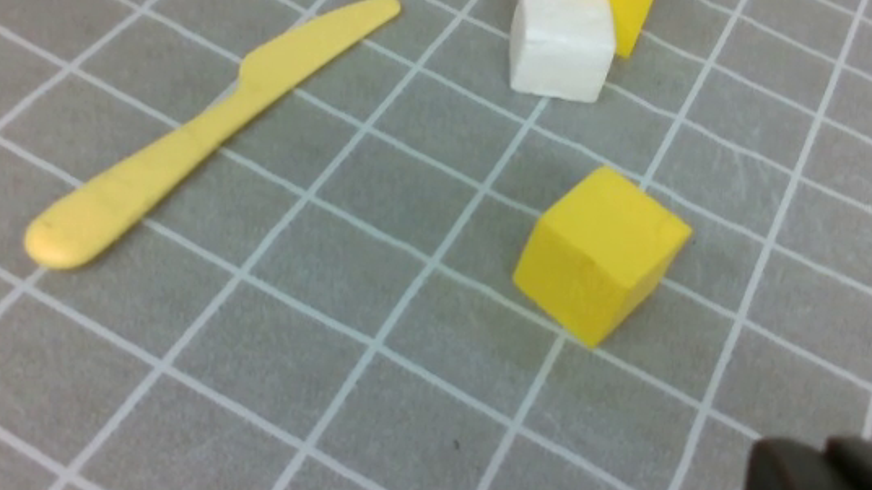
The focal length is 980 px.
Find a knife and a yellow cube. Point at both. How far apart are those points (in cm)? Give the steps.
Knife: pixel (87, 220), depth ≈ 30.0 cm
Yellow cube: pixel (607, 241), depth ≈ 29.7 cm
Offset across the image ≈ 15.7 cm
Depth offset = 30.0 − 29.7 = 0.3 cm
Distance = √(offset across the image² + depth offset²) = √(15.7² + 0.3²) = 15.7 cm
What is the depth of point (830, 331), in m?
0.338
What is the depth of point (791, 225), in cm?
36.5
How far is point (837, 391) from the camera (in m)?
0.324
